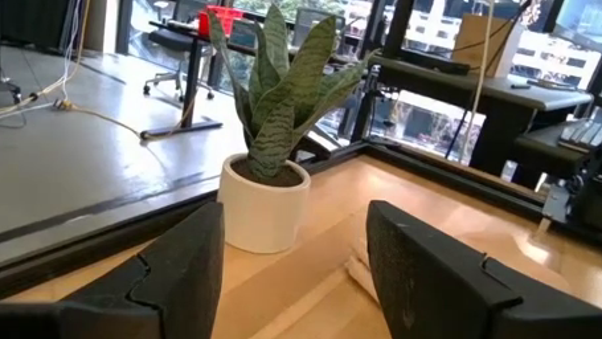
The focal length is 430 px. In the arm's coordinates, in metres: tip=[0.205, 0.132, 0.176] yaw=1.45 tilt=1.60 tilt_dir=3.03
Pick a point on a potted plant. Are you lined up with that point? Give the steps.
Potted plant: pixel (271, 159)
Where the gripper would land if lowered vertically: below the image
Gap right in the image ≈ 0.027 m
Gap up in the image ≈ 0.320 m
Image right, in the arm's axes = (cos(yaw), sin(yaw)) = (cos(1.45), sin(1.45)) = (0.121, 0.993)
Image up, in the arm's axes = (-sin(yaw), cos(yaw)) = (-0.993, 0.121)
Move = gap right · image right + gap up · image up = 0.027 · (0.121, 0.993) + 0.320 · (-0.993, 0.121) = (-0.314, 0.066) m
New position = tip + move = (0.205, 0.132) + (-0.314, 0.066) = (-0.109, 0.198) m
Distance to move = √((-0.314)² + 0.066²) = 0.321 m
Lined up (within 0.02 m)? 0.321 ≥ 0.02, so no
